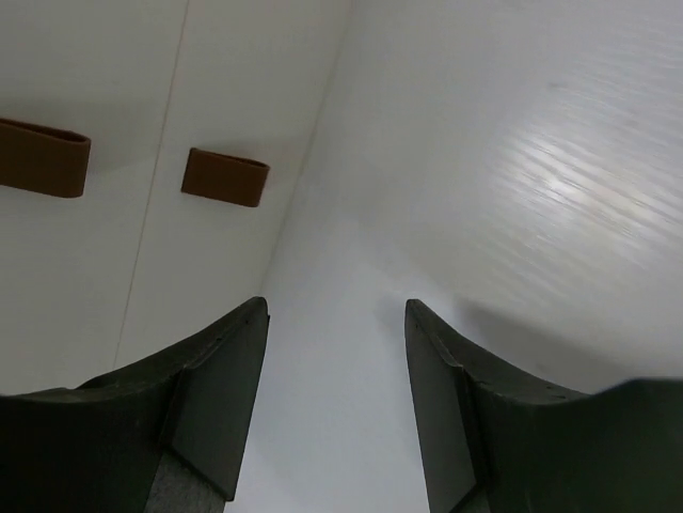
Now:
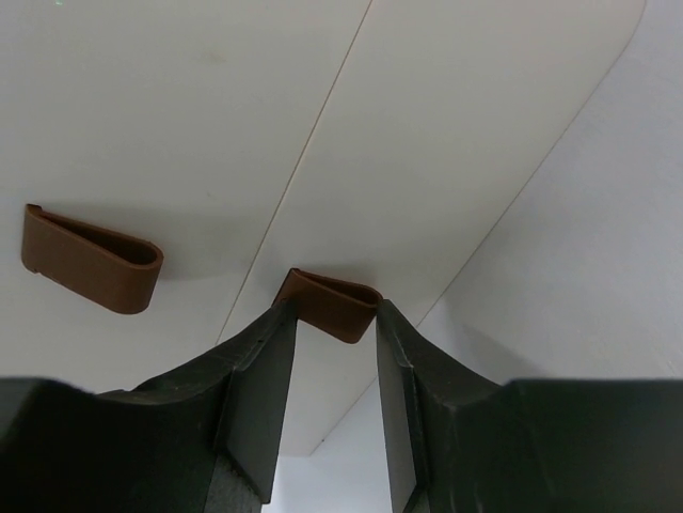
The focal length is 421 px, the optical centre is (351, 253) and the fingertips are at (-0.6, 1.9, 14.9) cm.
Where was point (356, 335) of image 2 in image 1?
[256, 199]
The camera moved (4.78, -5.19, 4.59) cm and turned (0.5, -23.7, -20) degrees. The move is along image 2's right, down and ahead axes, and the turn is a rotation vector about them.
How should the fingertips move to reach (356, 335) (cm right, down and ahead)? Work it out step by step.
Same point in image 1: (256, 199)
Lens distortion: small
Without the rotation = (256, 199) rotated by (-0.5, 23.7, 20) degrees = (453, 204)
Parallax in y = 204 - 335 = -131 px
Pixels from centre = 204 - 253 = -49 px
Depth = (focal length × move down - pixels from centre × move ahead) / parallax = (421 × (-5.19) - (-49) × 4.59) / (-131) = (-2184.99 - (-224.91)) / (-131) = -1960.08 / (-131) = 15.0 cm
Right of the camera = (x - centre x) × depth / focal length = (356 - 351) × 15.0 / 421 = 0.2 cm
Down from the camera = (y - centre y) × depth / focal length = (335 - 253) × 15.0 / 421 = 2.9 cm
From the fingertips = (right, down, depth) - fingertips = (0.2, 2.9, 15.0) - (-0.6, 1.9, 14.9) = (0.8, 1.0, 0.1) cm
Between the fingers? yes
